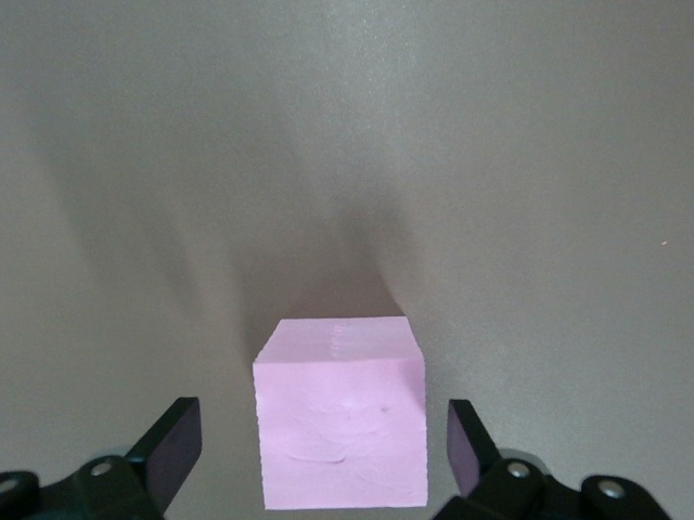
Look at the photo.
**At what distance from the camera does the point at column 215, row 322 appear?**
~21.3 cm

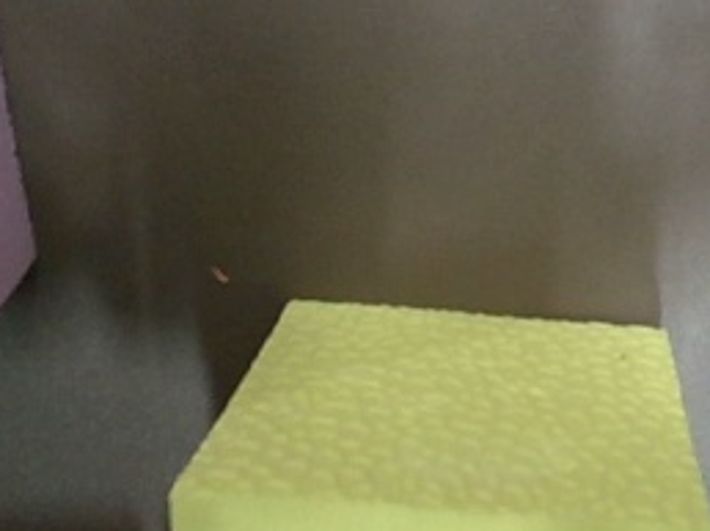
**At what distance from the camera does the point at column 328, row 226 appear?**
~16.7 cm

